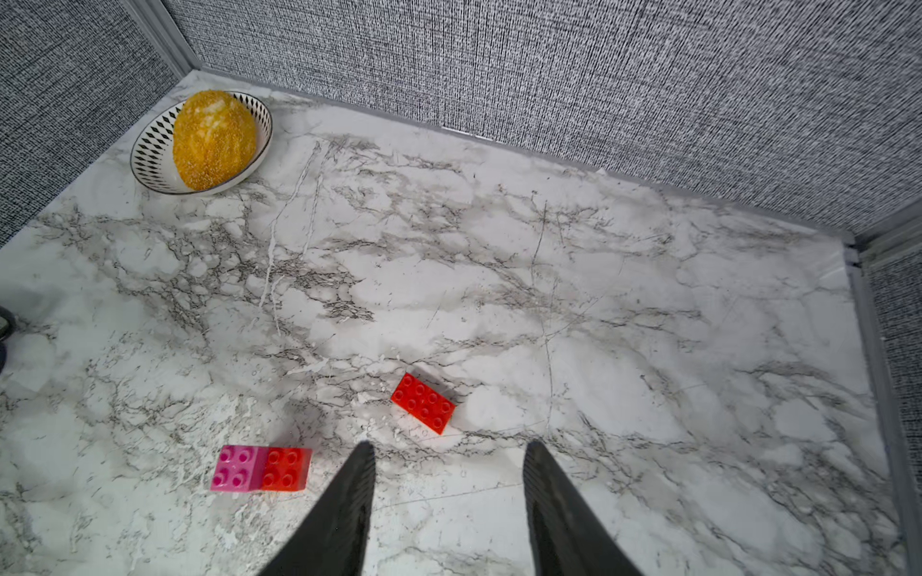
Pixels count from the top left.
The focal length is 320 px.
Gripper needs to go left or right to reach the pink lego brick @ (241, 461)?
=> Left, I think.
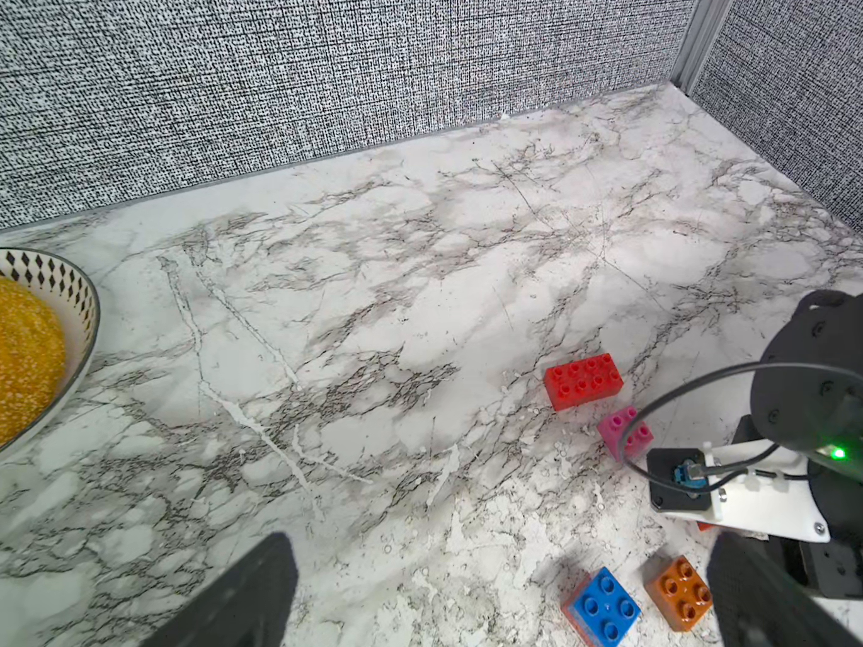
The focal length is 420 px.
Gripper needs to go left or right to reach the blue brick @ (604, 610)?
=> Right, I think.
